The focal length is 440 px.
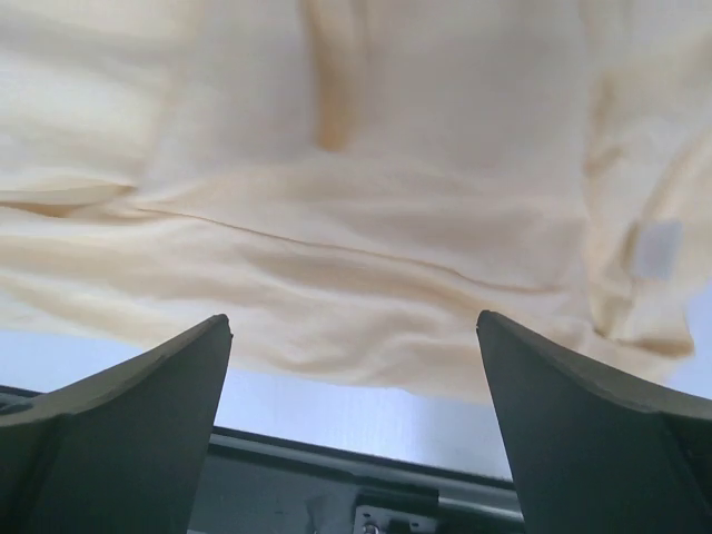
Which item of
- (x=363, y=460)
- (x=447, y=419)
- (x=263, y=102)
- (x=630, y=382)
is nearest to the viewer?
(x=630, y=382)

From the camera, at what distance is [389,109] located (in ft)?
0.597

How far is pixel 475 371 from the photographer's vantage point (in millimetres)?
257

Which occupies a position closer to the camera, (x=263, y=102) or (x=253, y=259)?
(x=263, y=102)

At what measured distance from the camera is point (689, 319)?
0.219 metres

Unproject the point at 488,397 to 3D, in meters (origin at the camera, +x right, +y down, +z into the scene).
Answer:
(0.082, 0.077, 0.268)

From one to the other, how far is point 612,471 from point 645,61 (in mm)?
153

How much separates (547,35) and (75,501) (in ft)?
0.628

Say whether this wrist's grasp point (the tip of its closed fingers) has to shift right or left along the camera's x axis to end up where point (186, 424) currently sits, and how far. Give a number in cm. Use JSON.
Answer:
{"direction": "left", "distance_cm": 4.3}

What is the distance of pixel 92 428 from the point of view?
0.073 metres

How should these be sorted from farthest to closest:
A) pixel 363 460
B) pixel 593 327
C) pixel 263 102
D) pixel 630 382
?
1. pixel 363 460
2. pixel 593 327
3. pixel 263 102
4. pixel 630 382

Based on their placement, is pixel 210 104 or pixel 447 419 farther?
pixel 447 419

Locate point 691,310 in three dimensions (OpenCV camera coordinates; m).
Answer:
(0.168, 0.019, 0.216)

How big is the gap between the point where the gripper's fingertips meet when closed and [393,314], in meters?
0.095

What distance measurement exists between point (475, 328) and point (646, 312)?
85mm

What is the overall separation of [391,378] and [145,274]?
155mm

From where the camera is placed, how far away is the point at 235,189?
214 mm

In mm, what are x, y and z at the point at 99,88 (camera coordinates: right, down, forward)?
(-117, -84, 195)

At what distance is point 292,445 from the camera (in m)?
0.332

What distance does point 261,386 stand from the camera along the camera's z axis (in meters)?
0.298

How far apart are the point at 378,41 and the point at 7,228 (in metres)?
0.227

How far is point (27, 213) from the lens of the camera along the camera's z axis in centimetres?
23.2

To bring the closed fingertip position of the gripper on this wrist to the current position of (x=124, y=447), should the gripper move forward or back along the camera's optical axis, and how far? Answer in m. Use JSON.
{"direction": "back", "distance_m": 0.066}

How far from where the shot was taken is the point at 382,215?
8.28 inches

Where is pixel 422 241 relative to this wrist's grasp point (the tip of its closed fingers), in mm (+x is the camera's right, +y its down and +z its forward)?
(33, -33, 65)

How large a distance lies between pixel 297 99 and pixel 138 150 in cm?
8.5

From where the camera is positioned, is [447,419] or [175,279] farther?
[447,419]
